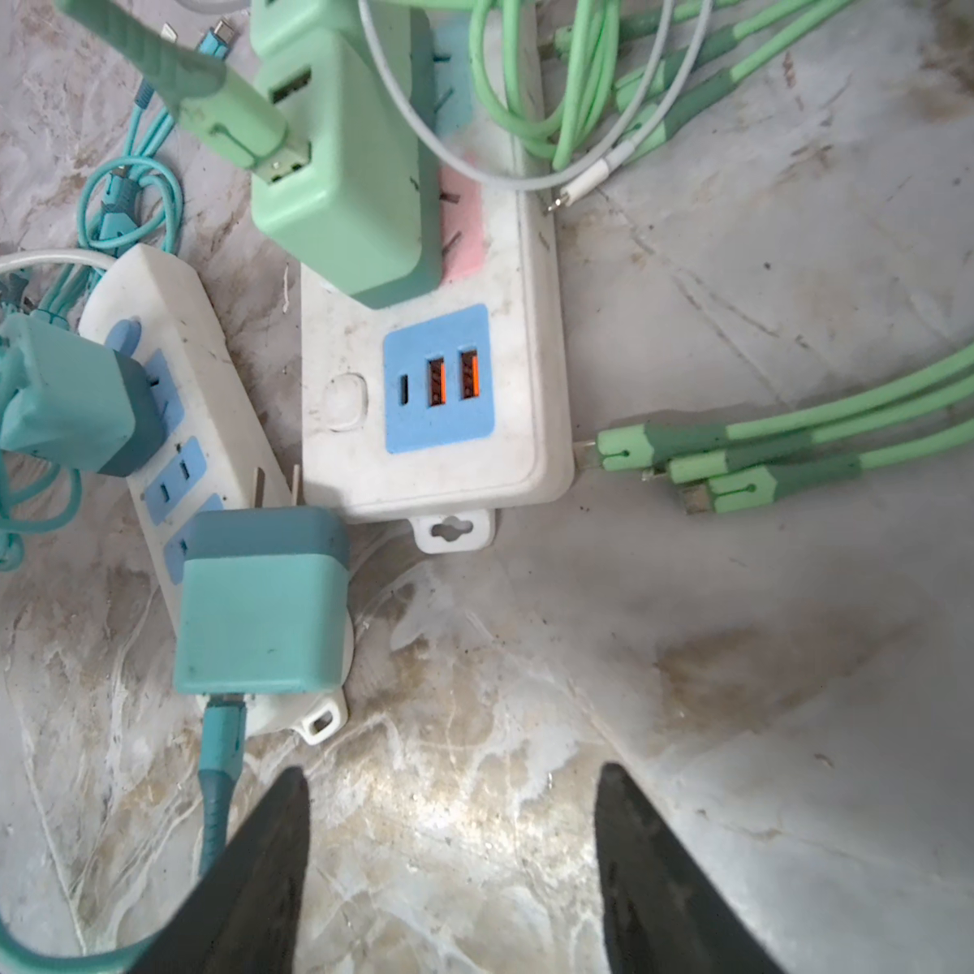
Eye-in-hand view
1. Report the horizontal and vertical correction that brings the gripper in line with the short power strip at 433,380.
left: 0.6 cm and up: 4.5 cm
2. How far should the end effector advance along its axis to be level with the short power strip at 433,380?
approx. 8.4 cm
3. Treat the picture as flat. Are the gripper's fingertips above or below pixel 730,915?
above
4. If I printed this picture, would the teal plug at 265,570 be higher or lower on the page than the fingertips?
higher
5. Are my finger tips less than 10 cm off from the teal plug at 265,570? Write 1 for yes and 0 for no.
1
